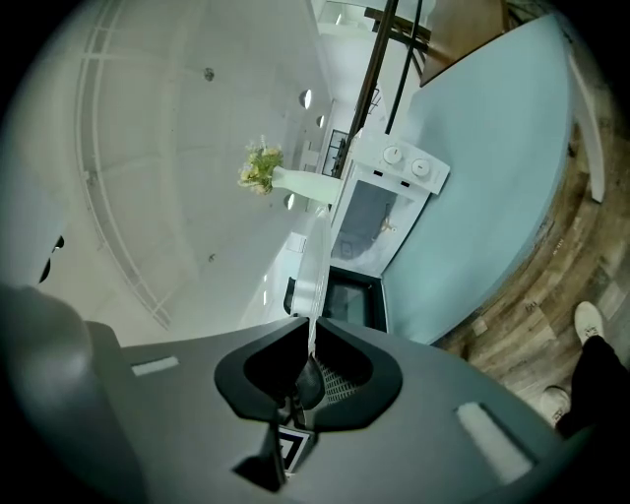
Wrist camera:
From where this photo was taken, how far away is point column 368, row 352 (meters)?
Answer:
Its depth is about 0.06 m.
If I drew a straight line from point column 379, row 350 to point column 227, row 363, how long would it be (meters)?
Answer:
The distance is about 0.07 m.
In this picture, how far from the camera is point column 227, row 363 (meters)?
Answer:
0.05 m or so.
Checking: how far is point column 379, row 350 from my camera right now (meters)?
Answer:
That's 0.06 m.
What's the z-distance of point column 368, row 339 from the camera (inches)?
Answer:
3 in from the camera.
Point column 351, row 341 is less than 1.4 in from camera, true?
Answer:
No.
